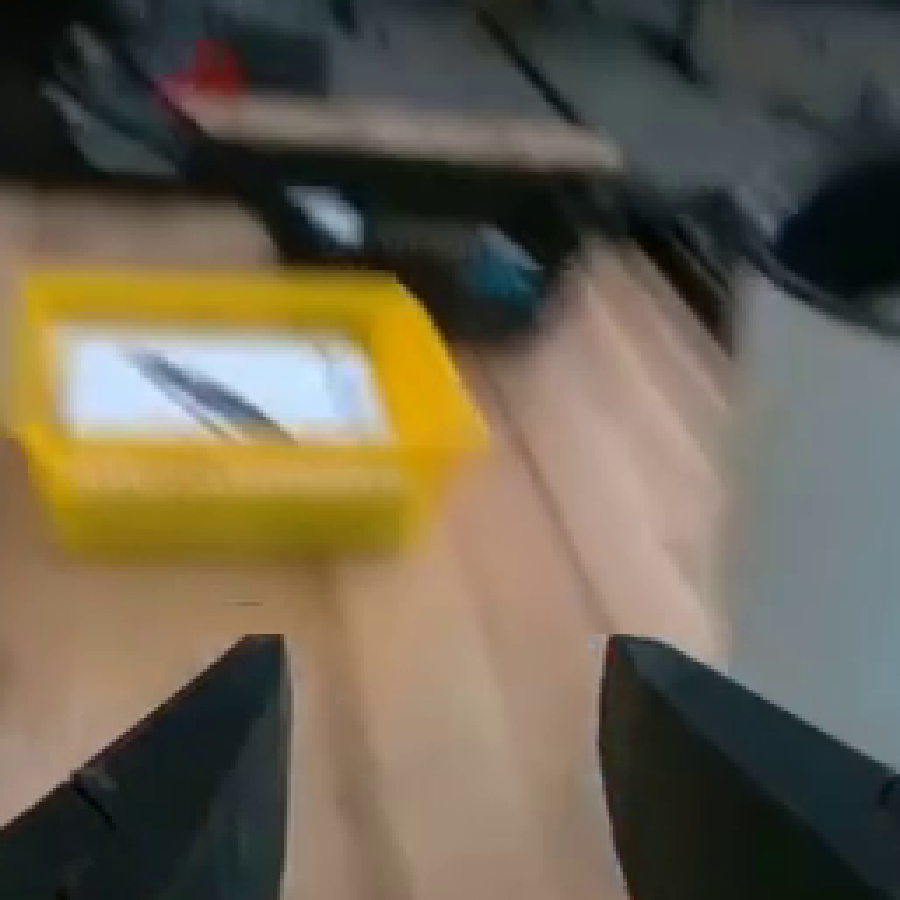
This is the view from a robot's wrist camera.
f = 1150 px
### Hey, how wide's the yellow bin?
6.1 inches

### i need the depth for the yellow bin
14.4 inches

